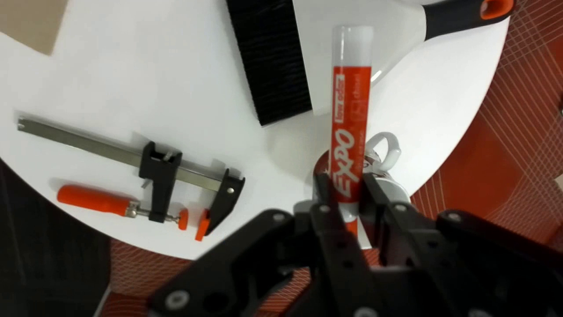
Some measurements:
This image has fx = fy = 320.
I need to know: is the surface at column 144, row 52 over 9 inches from the camera?
(1) No
(2) Yes
=> (2) Yes
Please tell me the depth of the surface at column 436, row 214 as seen from the camera.
(1) 33.1 inches
(2) 55.5 inches
(3) 93.2 inches
(4) 19.7 inches
=> (1) 33.1 inches
Depth of the surface at column 119, row 252 from the viewer?
(1) 11.2 inches
(2) 33.4 inches
(3) 19.4 inches
=> (2) 33.4 inches
Of the two, the surface at column 305, row 104 and the surface at column 344, row 79, which one is farther back?
(1) the surface at column 344, row 79
(2) the surface at column 305, row 104
=> (2) the surface at column 305, row 104
Would the surface at column 195, row 130 be more than 33 inches from the camera in this shot?
(1) No
(2) Yes
=> (1) No
The surface at column 13, row 284 is less than 110 inches from camera, true?
(1) No
(2) Yes
=> (2) Yes
